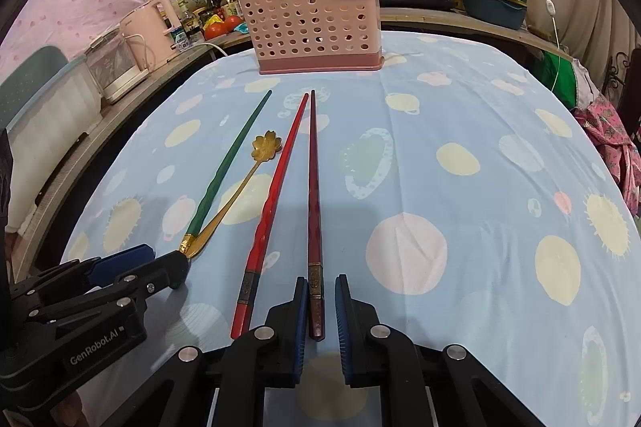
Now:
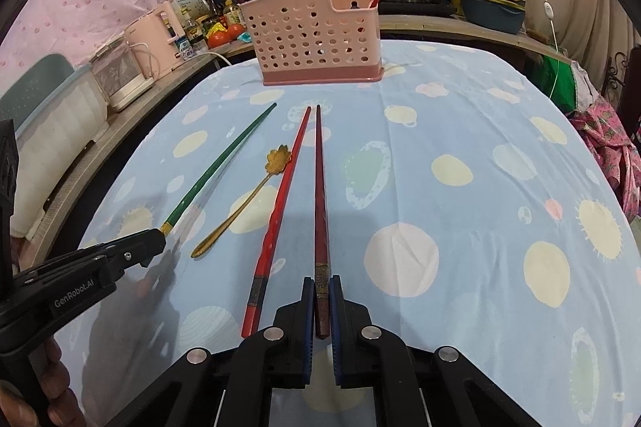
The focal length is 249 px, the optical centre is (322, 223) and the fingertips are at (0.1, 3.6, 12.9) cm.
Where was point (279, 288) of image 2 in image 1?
[272, 283]
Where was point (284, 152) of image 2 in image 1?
[272, 139]
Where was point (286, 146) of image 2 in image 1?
[274, 131]
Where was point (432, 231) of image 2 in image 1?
[439, 223]
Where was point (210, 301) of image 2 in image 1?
[199, 297]
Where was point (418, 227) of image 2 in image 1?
[425, 218]
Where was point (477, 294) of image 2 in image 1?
[488, 290]
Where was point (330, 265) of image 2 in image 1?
[323, 264]
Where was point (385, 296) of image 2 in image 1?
[389, 294]
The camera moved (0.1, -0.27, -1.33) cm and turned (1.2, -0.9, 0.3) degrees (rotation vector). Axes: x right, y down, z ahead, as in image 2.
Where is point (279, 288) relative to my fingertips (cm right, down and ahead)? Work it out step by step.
Match in image 1: (272, 283)
Lens distortion: small
Corrected for the turn = (272, 283) rotated by (-1.2, 0.9, -0.3) degrees = (276, 289)
Parallax in x = 276 - 279 = -3 px, too small to triangulate
Depth by eye: about 14.5 cm
Right of the camera = (x - centre x) * depth / focal length = (279 - 322) * 14.5 / 249 = -2.5 cm
Down from the camera = (y - centre y) * depth / focal length = (288 - 223) * 14.5 / 249 = 3.8 cm
Offset = (right, down, depth) - fingertips = (-2.5, 3.8, 14.5) - (0.1, 3.6, 12.9) = (-2.6, 0.2, 1.6) cm
Is that point where the fingertips would close? maybe
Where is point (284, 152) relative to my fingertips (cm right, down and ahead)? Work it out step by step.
Match in image 1: (272, 139)
Lens distortion: small
Corrected for the turn = (272, 139) rotated by (-1.2, 0.9, -0.3) degrees = (276, 145)
Parallax in x = 276 - 284 = -8 px, too small to triangulate
Depth by eye: about 20.7 cm
Right of the camera: about -3.3 cm
Down from the camera: about -6.1 cm
Offset = (right, down, depth) - fingertips = (-3.3, -6.1, 20.7) - (0.1, 3.6, 12.9) = (-3.4, -9.7, 7.8) cm
Is that point where the fingertips would close? no
